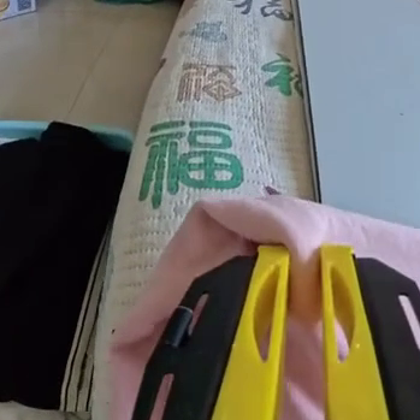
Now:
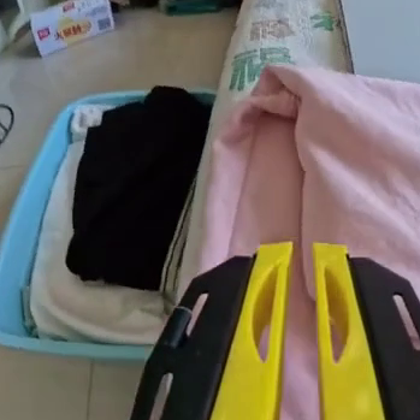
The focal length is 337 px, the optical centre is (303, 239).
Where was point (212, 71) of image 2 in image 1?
[136, 81]
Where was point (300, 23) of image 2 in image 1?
[248, 75]
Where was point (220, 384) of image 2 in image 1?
on the gripper
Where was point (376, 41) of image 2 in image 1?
[345, 122]
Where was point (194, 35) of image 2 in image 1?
[121, 30]
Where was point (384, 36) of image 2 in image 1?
[355, 113]
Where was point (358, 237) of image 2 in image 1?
out of view
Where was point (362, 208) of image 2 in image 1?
out of view
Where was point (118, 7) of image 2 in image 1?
out of view
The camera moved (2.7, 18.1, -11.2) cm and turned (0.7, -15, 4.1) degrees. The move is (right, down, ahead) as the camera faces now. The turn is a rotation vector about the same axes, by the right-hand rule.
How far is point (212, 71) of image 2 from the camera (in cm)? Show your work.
In image 1: (136, 81)
Lens distortion: too large to triangulate
Depth: about 131.3 cm
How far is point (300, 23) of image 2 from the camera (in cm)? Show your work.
In image 1: (248, 75)
Lens distortion: too large to triangulate
Depth: about 55.7 cm
